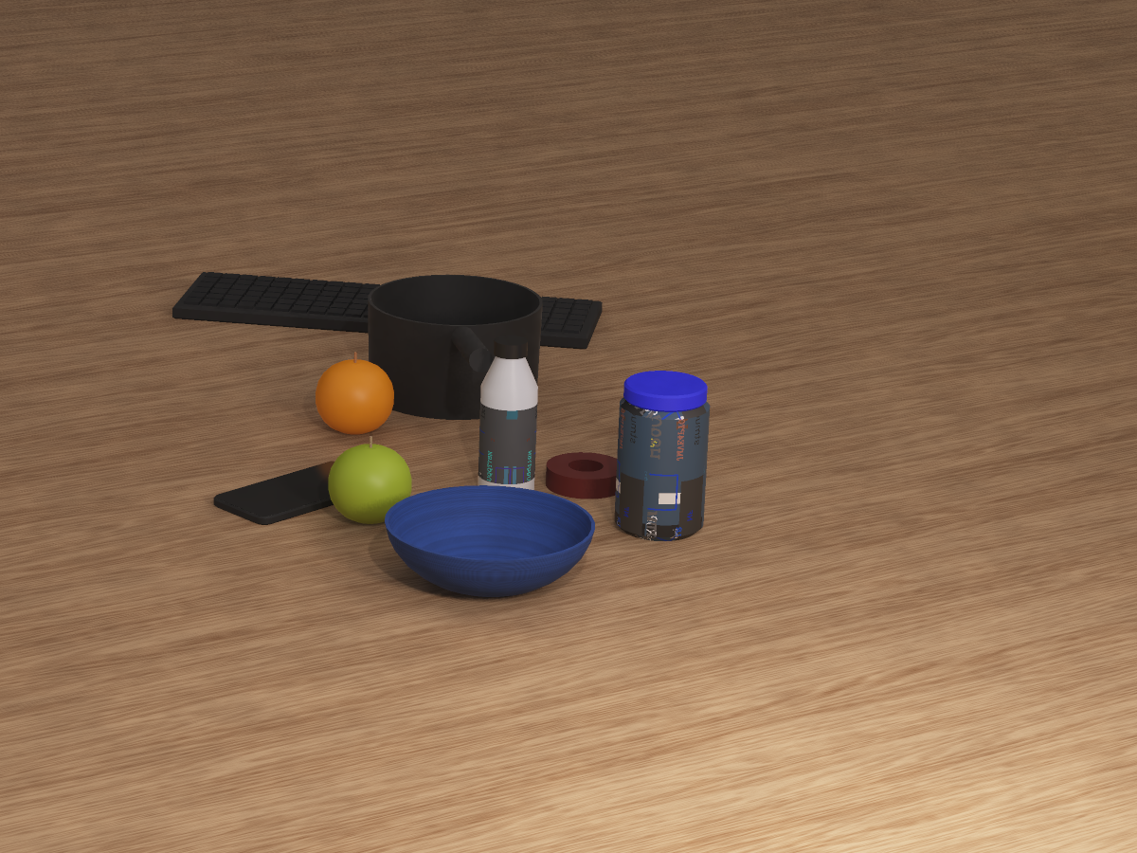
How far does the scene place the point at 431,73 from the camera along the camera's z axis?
178.58 inches

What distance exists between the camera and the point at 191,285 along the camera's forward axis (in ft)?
11.511

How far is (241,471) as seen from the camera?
3.017 meters

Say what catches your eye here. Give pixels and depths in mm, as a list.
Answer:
- jar (661, 456): 2857 mm
- phone (279, 496): 2937 mm

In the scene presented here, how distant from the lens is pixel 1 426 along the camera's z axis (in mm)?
3109

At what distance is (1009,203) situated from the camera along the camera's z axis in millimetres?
4004

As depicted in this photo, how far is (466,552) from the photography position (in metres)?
2.830

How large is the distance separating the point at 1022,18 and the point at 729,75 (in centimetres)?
65.0

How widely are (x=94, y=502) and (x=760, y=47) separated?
205.8 cm

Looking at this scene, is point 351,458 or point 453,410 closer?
point 351,458

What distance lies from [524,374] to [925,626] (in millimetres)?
450

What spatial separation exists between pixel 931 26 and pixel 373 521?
2.286m

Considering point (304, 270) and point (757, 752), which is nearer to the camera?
point (757, 752)

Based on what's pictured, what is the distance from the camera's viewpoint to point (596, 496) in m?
2.983

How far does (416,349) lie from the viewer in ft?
10.354

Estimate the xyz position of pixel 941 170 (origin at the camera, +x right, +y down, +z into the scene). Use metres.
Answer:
(0.466, -0.320, 4.143)

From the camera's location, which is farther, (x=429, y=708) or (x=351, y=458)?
(x=351, y=458)

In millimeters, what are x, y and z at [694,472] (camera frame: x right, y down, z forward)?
(109, 40, 2874)
